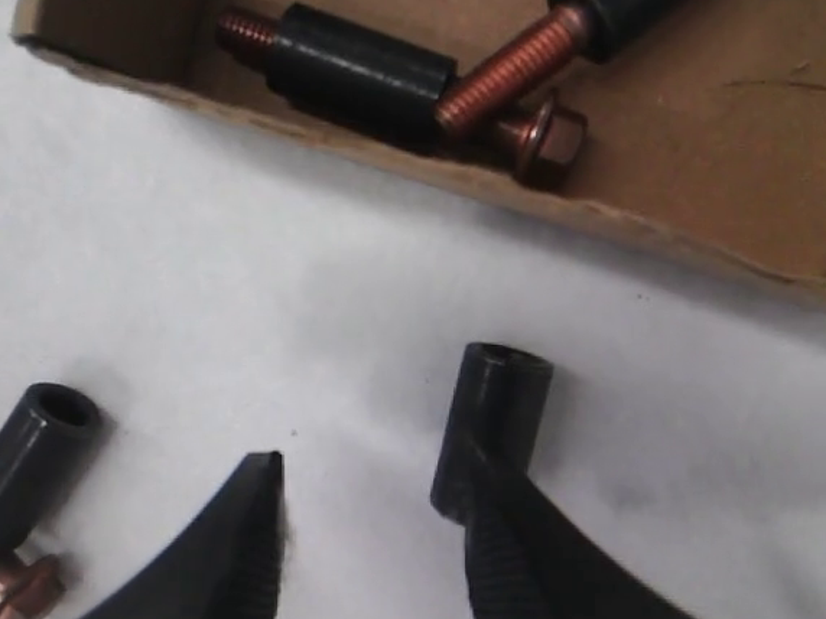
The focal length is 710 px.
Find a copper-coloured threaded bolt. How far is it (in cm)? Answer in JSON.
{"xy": [552, 42], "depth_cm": 13.3}
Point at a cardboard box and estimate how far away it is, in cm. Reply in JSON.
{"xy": [702, 170], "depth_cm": 15.2}
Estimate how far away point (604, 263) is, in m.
0.158
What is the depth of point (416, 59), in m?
0.140
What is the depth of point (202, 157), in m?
0.162
